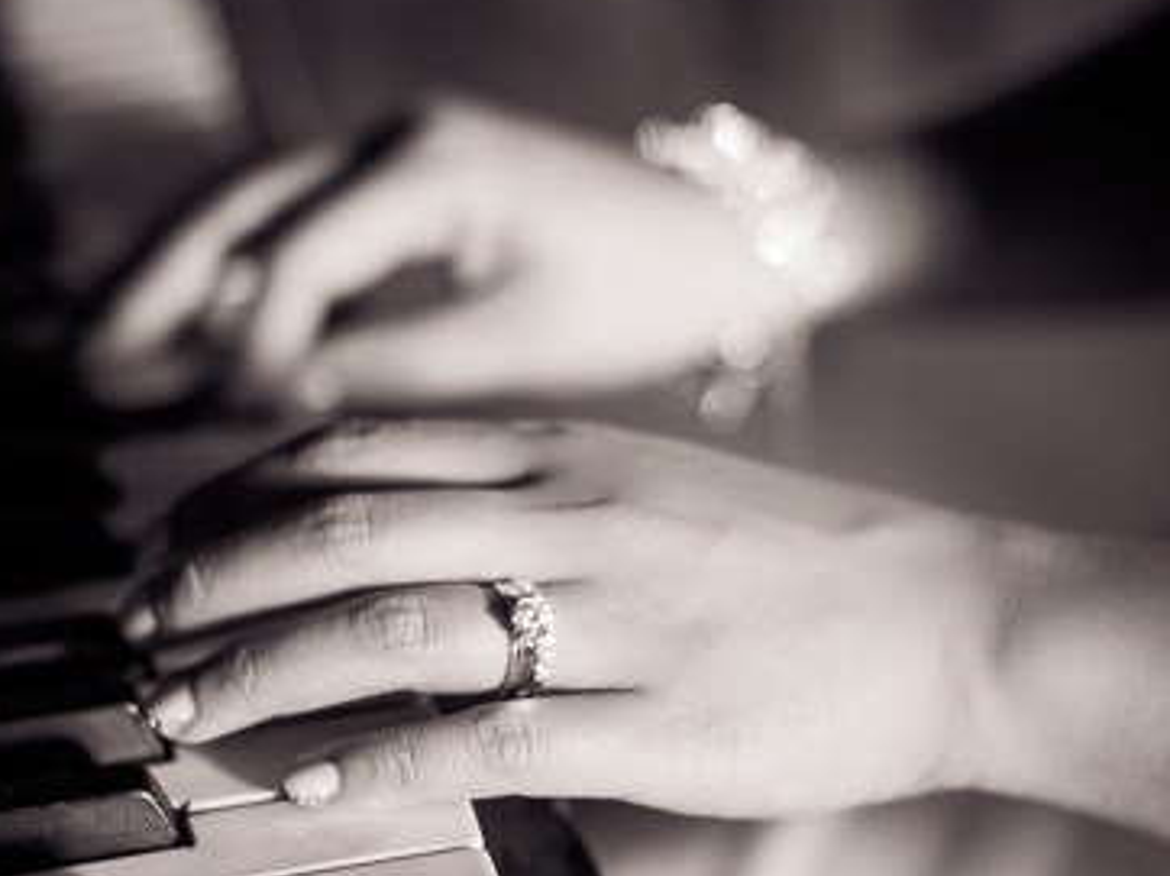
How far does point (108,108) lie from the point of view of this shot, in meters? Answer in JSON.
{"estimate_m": 0.527}

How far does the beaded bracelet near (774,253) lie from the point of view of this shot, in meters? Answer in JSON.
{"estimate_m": 0.608}

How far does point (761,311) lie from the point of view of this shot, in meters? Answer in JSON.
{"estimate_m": 0.612}

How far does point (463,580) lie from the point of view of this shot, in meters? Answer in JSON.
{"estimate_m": 0.405}

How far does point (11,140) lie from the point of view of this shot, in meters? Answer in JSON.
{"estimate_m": 0.517}

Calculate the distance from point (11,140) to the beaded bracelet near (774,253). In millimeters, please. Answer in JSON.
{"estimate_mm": 165}

